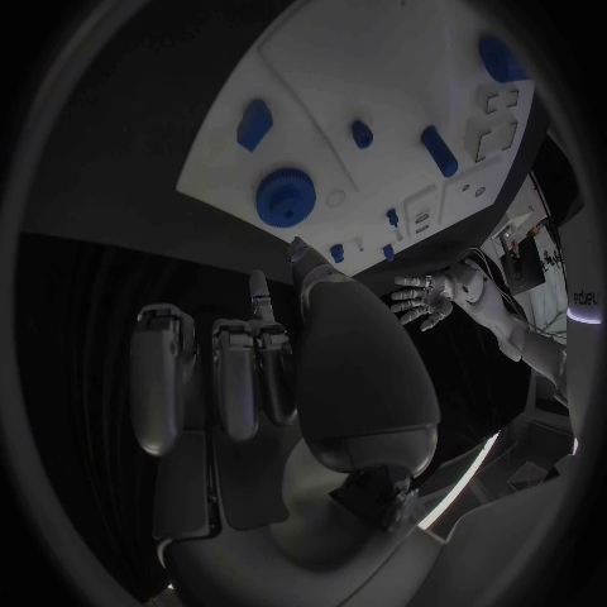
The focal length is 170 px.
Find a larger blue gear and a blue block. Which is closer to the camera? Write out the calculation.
Larger blue gear: at (285, 196), depth ≈ 14.0 cm
Blue block: at (256, 120), depth ≈ 7.3 cm
Comparison: 7.3 < 14.0
Answer: blue block
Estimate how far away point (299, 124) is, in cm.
10.1
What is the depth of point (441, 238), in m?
0.319
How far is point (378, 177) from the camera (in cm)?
14.2
